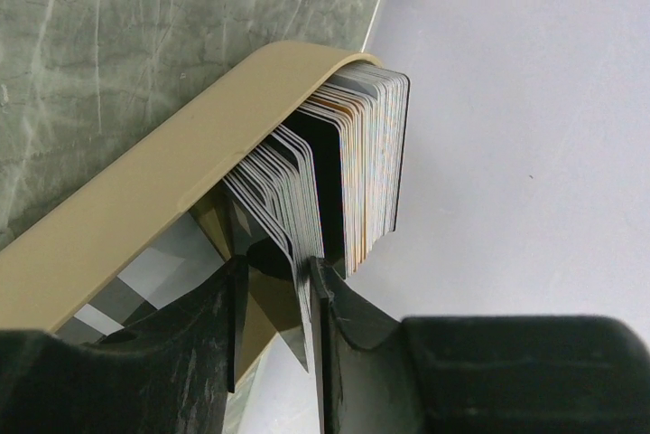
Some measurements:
Is the tan tray seen at (26, 291) to the gripper's left or to its right?
=> left
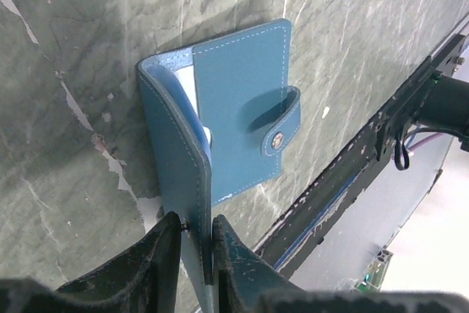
Is the blue card holder seen at (220, 101) to the gripper's left or to its right?
=> right
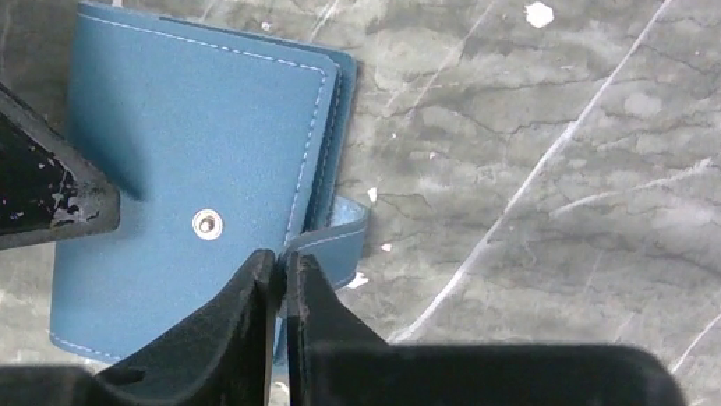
Is the card holder seen at (207, 106) to the gripper's left or to its right?
=> left
